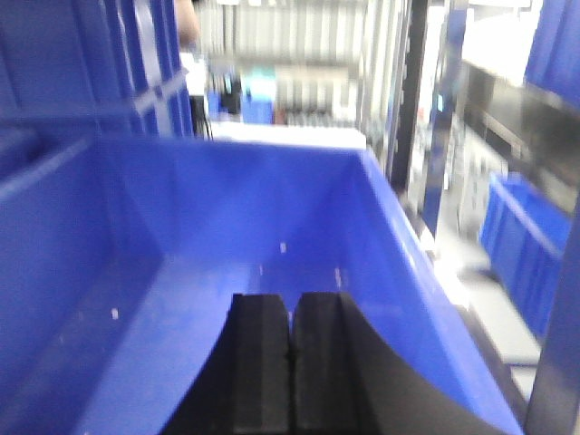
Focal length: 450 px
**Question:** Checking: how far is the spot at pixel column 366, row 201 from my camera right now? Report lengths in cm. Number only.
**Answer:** 47.3

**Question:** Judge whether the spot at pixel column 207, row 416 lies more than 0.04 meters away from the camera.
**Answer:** yes

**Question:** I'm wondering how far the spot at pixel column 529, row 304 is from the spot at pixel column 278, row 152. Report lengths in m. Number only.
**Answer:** 0.566

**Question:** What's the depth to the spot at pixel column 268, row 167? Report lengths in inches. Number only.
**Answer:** 21.9

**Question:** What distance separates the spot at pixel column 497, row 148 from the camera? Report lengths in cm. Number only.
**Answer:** 66.1

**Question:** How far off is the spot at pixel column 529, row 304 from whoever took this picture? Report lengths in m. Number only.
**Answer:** 0.808

